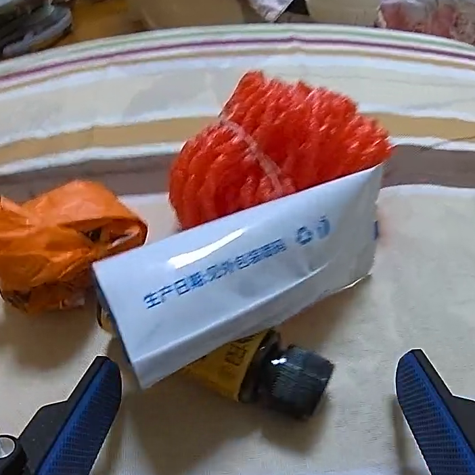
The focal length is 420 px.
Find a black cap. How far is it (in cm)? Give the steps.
Location: (298, 377)
Edges: (280, 411), (307, 349)
Span in pixels = √((307 - 280)² + (411 - 349)²) = 68 px
True span ≈ 1.8 cm
Distance = focal length × true span / span in pixels = 420 × 1.8 / 68 = 11.1 cm
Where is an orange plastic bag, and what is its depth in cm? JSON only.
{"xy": [39, 248], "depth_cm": 11.3}
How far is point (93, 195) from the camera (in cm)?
13.7
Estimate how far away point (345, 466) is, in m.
0.107
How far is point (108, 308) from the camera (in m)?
0.089
